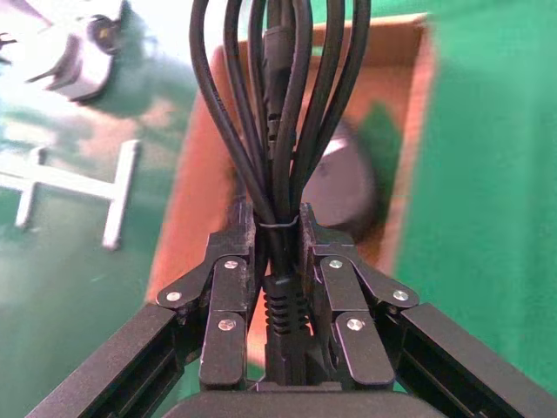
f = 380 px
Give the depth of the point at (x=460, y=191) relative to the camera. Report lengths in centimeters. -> 26.6 centimeters
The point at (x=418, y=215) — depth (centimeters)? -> 27.7 centimeters
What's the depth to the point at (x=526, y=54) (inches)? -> 10.2 inches
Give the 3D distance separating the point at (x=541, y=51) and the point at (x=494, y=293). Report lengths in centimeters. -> 15.8 centimeters
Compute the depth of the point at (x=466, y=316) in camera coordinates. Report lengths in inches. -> 9.7 inches
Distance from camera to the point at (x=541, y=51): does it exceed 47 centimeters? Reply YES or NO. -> NO
